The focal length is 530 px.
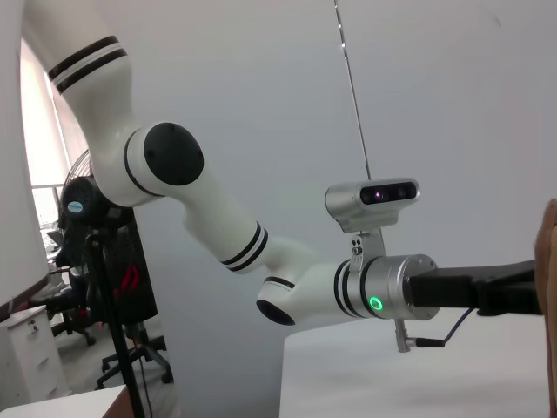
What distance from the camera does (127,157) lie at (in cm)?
50.3

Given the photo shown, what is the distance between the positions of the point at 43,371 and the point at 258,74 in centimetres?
248.1

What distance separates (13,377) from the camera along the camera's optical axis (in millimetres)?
2559

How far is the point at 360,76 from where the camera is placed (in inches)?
33.26

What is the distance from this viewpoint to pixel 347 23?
0.84 metres

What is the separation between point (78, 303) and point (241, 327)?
2.52 m

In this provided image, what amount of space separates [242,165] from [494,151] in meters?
0.40

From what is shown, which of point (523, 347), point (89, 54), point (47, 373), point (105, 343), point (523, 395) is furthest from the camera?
point (105, 343)

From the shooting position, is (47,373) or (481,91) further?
(47,373)

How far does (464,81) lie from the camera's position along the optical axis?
32.87 inches

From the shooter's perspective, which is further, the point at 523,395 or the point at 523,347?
the point at 523,347

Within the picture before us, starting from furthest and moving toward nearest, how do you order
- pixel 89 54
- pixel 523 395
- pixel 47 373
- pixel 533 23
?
pixel 47 373, pixel 533 23, pixel 523 395, pixel 89 54

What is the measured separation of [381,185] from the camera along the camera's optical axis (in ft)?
1.75

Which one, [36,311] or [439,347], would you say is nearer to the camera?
[439,347]

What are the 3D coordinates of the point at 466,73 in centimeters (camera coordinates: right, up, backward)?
(28.6, 21.4, -83.3)

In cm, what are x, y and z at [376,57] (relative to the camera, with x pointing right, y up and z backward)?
(14.6, 24.2, -84.0)

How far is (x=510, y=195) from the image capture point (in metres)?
0.85

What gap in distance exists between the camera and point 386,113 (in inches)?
33.42

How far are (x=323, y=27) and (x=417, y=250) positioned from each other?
1.279 ft

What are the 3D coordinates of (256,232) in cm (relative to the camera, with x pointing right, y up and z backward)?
(-3.1, -2.4, -58.6)

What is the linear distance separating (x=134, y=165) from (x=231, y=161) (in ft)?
1.24

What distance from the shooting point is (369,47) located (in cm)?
83.9

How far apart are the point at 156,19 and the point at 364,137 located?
1.260 feet
